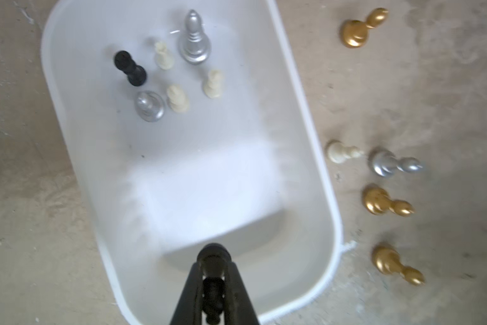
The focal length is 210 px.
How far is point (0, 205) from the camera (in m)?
0.201
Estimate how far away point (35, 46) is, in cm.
20.3
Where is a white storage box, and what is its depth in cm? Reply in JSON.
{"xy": [292, 82], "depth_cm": 15.0}
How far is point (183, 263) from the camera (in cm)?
20.6
